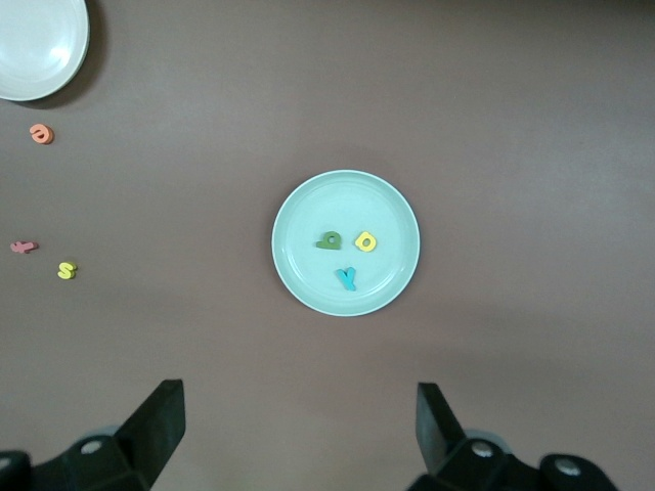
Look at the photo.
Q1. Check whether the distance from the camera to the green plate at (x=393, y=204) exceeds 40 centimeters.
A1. yes

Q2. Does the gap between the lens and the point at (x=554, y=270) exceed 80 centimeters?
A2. no

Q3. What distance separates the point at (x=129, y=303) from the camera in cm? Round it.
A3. 58

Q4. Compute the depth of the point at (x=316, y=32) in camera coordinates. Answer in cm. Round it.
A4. 52

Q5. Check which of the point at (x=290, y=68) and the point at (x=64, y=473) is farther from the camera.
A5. point at (x=290, y=68)

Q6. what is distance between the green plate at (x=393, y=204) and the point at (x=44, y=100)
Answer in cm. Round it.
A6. 50

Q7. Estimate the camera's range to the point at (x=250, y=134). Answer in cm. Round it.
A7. 54

